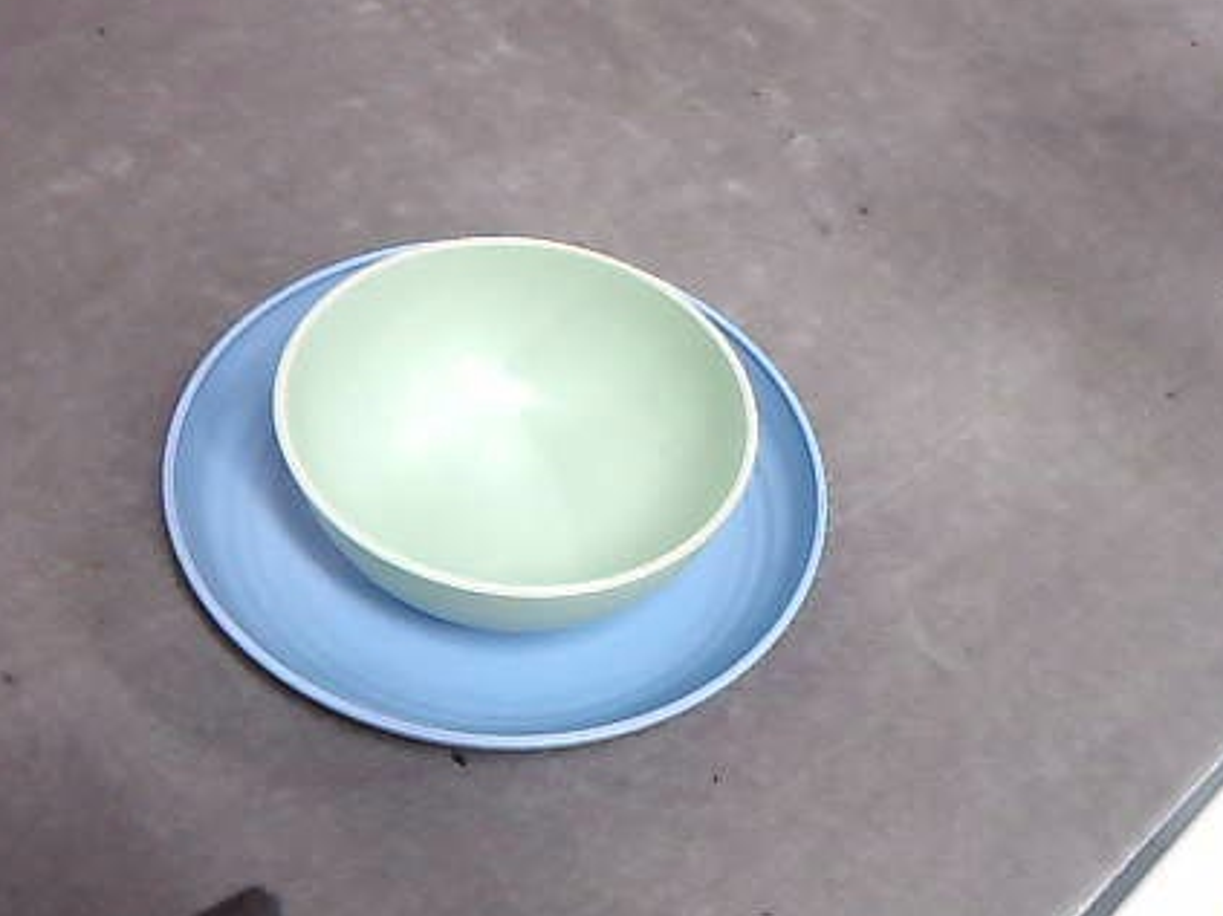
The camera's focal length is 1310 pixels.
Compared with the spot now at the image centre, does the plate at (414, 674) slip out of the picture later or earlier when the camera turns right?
Earlier
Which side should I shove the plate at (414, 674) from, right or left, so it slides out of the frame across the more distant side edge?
Left
